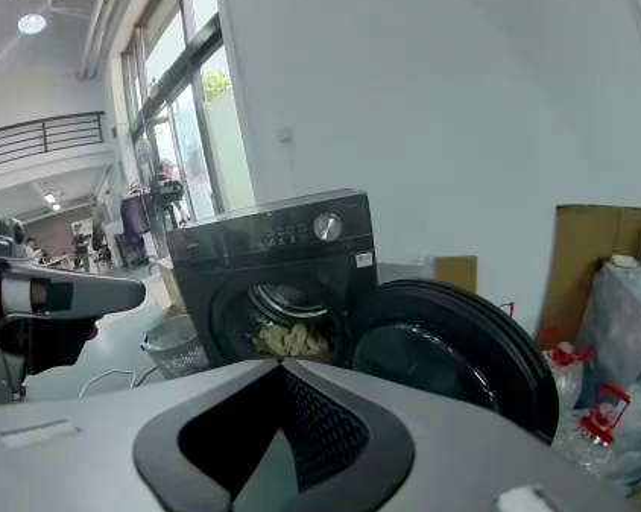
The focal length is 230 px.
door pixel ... <456, 350>
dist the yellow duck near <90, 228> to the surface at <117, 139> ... yellow duck not visible
